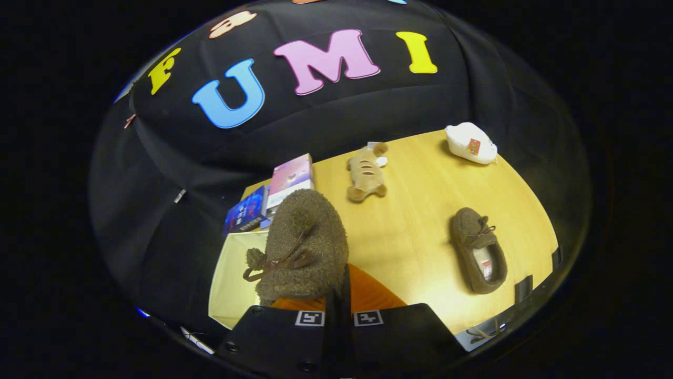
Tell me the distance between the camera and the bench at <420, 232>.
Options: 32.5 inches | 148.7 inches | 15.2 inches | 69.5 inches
15.2 inches

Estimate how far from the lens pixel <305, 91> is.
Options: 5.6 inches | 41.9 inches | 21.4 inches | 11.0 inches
21.4 inches

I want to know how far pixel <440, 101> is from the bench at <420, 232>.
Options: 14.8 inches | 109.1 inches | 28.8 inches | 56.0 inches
28.8 inches

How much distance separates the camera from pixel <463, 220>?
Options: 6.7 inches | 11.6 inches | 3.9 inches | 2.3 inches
11.6 inches

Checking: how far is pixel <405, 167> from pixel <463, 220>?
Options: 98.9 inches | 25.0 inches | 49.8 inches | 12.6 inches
12.6 inches

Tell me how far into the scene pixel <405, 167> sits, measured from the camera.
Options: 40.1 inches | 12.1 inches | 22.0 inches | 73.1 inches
22.0 inches

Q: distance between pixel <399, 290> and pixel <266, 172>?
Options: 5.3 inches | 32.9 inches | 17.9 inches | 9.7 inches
32.9 inches

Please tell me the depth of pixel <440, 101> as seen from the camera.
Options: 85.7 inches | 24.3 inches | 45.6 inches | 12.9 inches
24.3 inches

